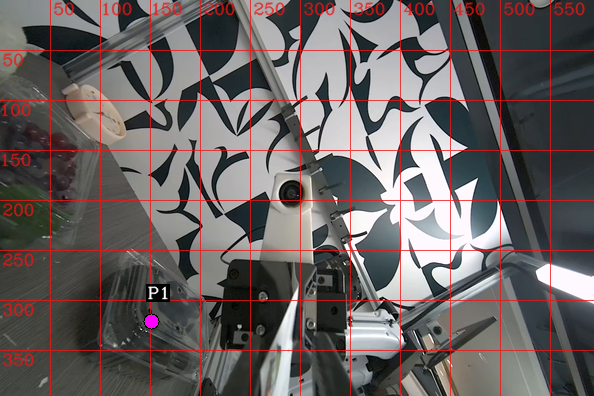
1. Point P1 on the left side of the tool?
yes
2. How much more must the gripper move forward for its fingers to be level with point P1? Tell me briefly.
Along where the gripper points, the separation between its tips and point P1 is 7.3in.
